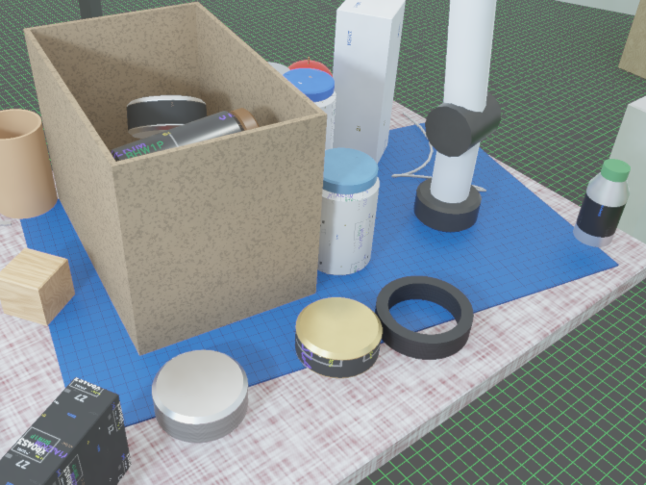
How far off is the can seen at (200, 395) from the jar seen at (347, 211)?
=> approximately 25 cm
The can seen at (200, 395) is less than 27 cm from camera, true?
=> no
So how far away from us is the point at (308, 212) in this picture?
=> approximately 73 cm
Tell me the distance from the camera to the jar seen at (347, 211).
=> approximately 77 cm
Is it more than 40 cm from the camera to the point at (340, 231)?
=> yes
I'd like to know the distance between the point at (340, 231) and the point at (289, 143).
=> approximately 15 cm
